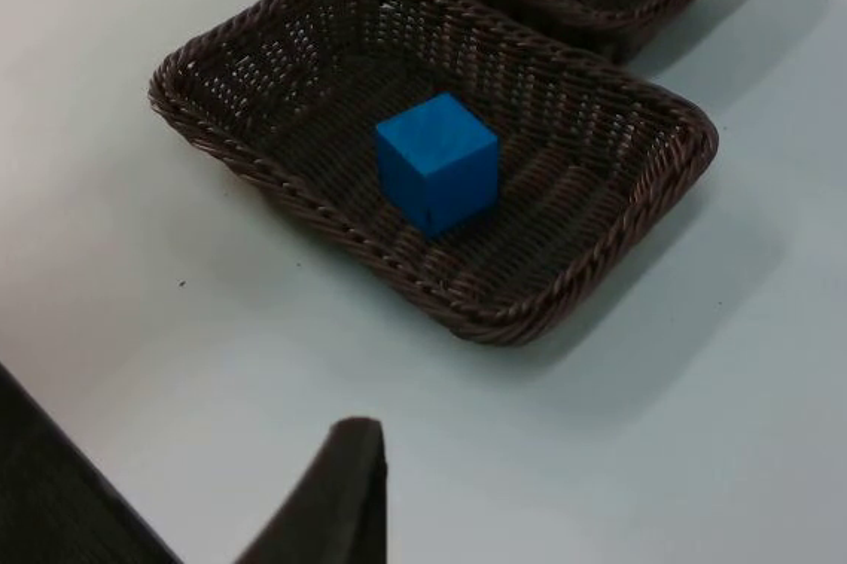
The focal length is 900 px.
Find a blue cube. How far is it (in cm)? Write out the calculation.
Pixel: (436, 155)
Opposite edges: (409, 109), (468, 217)
Span in the image = √((468 − 409)² + (217 − 109)²) = 123 px
True span ≈ 6.9 cm
Depth = focal length × true span ÷ span in the image = 900 × 6.9 ÷ 123 = 50.5 cm
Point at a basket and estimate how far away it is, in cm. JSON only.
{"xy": [282, 91], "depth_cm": 58.8}
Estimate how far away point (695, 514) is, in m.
0.405
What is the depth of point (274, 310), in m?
0.493
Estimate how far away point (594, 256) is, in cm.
42.5
